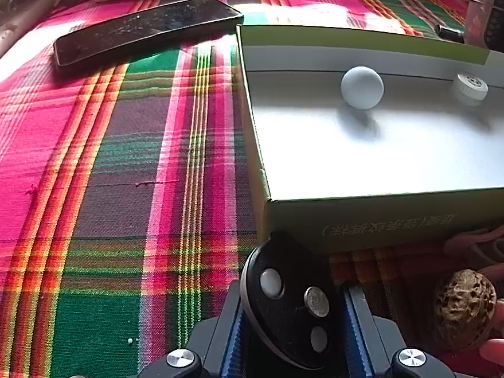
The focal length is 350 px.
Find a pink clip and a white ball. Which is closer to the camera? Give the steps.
Pink clip: pixel (464, 245), depth ≈ 14.0 cm
White ball: pixel (362, 84), depth ≈ 19.8 cm
Depths: 14.0 < 19.8
Closer to the camera: pink clip
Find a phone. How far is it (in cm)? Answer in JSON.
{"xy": [196, 19], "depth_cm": 25.9}
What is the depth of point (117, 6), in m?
0.31
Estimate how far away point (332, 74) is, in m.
0.23
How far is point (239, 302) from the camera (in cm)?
10.3
